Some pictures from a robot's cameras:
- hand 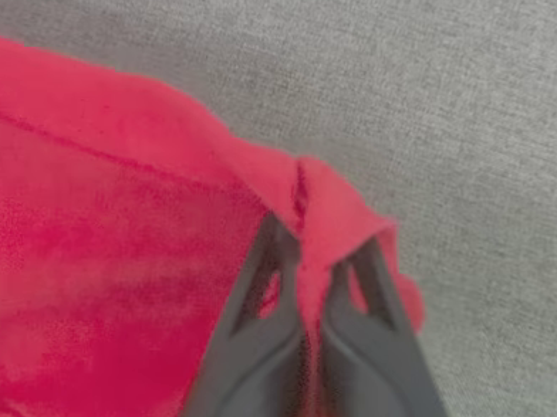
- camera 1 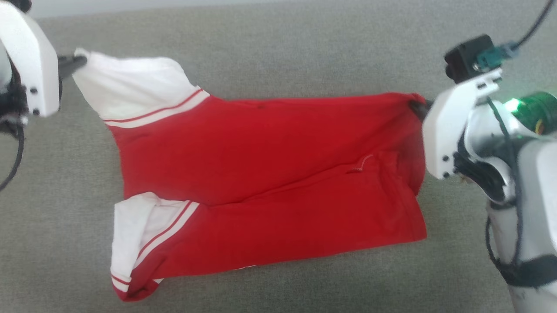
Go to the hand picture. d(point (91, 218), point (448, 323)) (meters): 0.101
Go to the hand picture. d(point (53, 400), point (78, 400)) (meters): 0.006
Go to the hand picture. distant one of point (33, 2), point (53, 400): point (33, 2)
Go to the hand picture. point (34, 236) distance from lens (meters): 0.179
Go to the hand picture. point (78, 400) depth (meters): 0.174
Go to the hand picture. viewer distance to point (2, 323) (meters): 0.178
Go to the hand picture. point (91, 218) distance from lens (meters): 0.177
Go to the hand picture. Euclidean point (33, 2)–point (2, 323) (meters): 0.099
